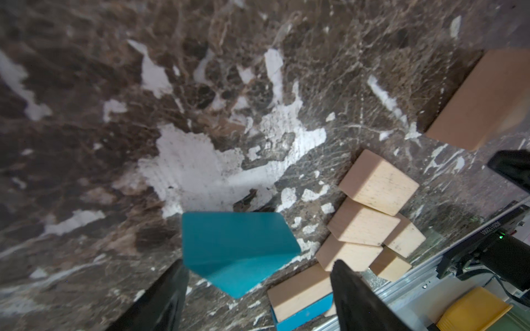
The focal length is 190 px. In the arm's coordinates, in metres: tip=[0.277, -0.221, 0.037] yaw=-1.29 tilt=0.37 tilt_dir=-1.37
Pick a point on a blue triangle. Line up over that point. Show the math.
Blue triangle: at (238, 243)
Going straight down, the gripper lands at: (259, 270)
Error right in the picture ≈ -0.010 m
Error up in the picture ≈ 0.020 m
Picture right, in the arm's axes = (cos(yaw), sin(yaw)) = (cos(-1.29), sin(-1.29)) = (0.277, -0.961)
Picture up, in the arm's axes = (-sin(yaw), cos(yaw)) = (0.961, 0.277)
Move = error right × picture right + error up × picture up = -0.010 × (0.277, -0.961) + 0.020 × (0.961, 0.277) = (0.016, 0.015) m
Target = tip + move = (0.277, -0.221) + (0.016, 0.015) = (0.293, -0.206) m
Length of the move = √(0.016² + 0.015²) = 0.022 m
Lined up already (within 0.02 m)? 0.022 ≥ 0.02, so no
